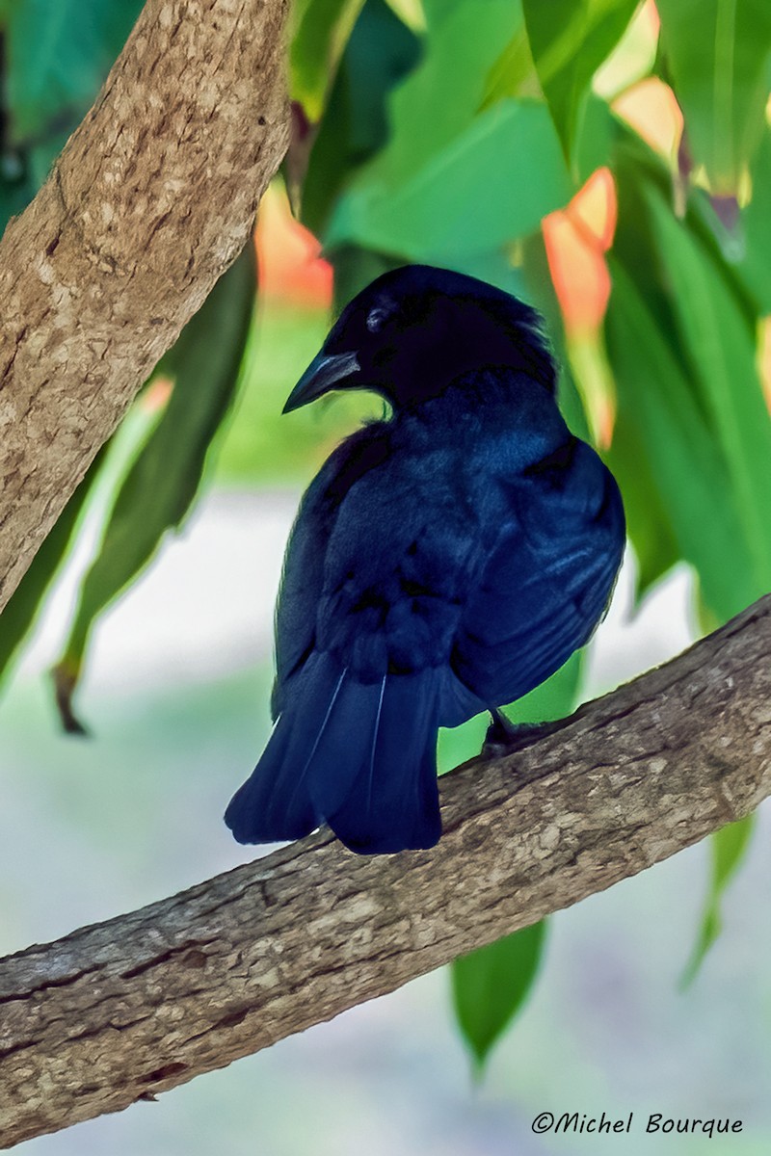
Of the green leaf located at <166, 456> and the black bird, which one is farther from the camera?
The green leaf.

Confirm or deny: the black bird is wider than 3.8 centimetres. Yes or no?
Yes.

